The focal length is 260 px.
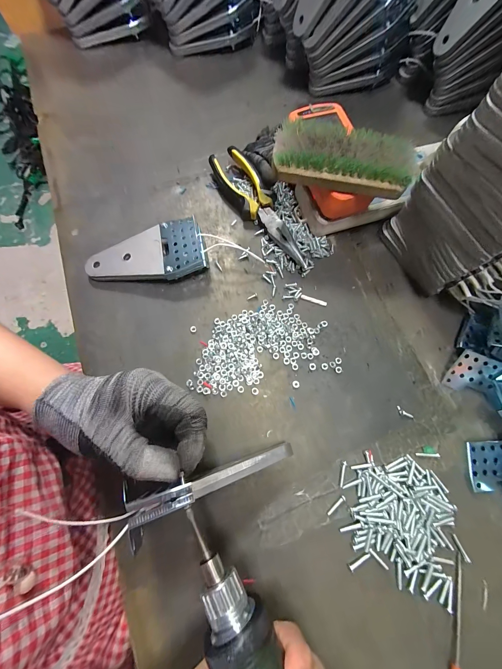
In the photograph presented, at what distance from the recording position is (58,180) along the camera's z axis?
35.1 centimetres

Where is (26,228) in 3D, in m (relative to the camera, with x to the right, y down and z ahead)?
(-1.094, -0.517, 1.268)

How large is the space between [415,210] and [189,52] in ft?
1.548

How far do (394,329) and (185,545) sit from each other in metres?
0.307

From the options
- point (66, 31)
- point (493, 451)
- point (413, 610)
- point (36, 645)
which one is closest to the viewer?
point (36, 645)

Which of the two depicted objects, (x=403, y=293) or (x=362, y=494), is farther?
(x=403, y=293)

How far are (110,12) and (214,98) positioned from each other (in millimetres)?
216

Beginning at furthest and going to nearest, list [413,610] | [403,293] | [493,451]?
[403,293], [493,451], [413,610]

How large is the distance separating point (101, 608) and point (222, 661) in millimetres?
195

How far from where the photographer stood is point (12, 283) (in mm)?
1198

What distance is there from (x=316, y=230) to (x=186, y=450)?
0.905ft

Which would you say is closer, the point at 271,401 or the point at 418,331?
the point at 271,401

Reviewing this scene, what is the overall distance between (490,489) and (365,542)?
13.4 centimetres

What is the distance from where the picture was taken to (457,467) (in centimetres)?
25.7

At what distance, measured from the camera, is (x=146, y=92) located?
43.1 cm

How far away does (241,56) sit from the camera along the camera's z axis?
45.5 centimetres

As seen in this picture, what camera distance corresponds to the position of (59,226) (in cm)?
32.8

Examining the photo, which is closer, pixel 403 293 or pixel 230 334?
pixel 230 334

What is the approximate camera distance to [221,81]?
0.430 metres

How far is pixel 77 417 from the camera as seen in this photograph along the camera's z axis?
0.615ft

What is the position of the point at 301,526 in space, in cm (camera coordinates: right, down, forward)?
(4.6, 17.5, 23.7)

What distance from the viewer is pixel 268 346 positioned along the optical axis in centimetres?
28.5

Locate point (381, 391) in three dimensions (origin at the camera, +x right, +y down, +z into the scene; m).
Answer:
(0.139, 0.061, 0.277)
